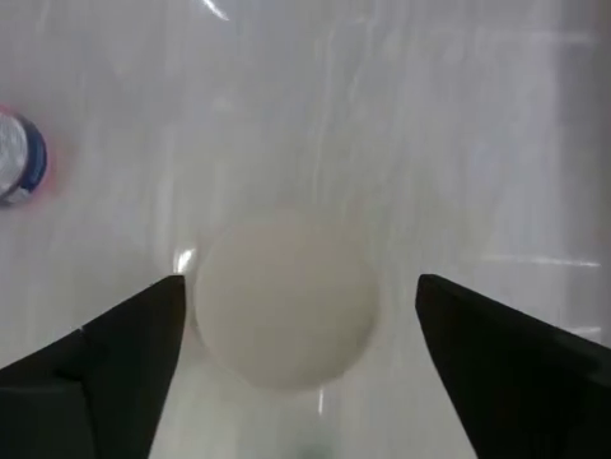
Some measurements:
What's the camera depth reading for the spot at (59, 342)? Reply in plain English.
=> That's 6.7cm.
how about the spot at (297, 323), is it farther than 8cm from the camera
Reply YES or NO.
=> YES
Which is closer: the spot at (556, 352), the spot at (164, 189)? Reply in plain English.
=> The spot at (556, 352) is closer to the camera.
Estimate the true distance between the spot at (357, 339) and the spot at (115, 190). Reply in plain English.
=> Roughly 10.9cm in a straight line.
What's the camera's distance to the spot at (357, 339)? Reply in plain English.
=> Maybe 16.3cm.
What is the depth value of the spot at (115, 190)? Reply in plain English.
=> 15.3cm, roughly.
